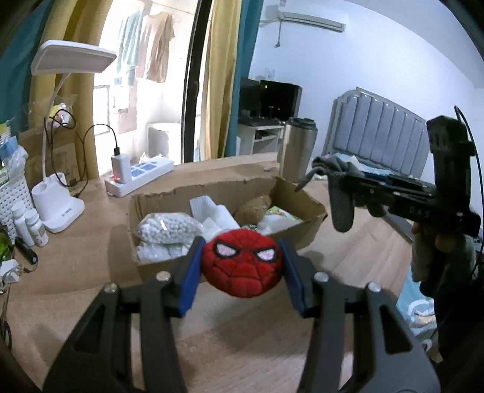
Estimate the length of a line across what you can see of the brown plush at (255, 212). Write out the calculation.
Actual size ≈ 3.7 cm
Edge pixels: (247, 201), (261, 220)
Size in pixels = √((261 − 247)² + (220 − 201)²) = 24 px
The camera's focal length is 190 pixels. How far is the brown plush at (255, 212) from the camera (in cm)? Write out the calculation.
Distance = focal length × actual size / size in pixels = 190 × 3.7 / 24 = 29.3 cm
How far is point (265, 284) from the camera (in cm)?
9.1
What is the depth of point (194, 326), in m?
0.15
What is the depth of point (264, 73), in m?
1.80
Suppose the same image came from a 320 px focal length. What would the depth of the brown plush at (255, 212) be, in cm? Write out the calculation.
Distance = focal length × actual size / size in pixels = 320 × 3.7 / 24 = 49.3 cm
